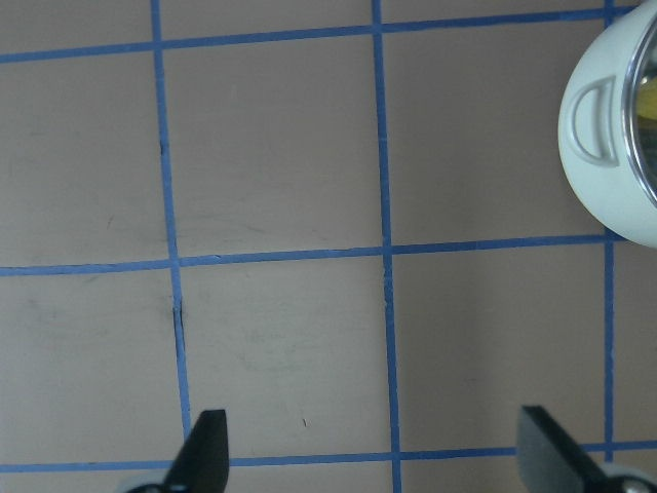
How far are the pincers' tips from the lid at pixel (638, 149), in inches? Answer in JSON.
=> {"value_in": 13.7}
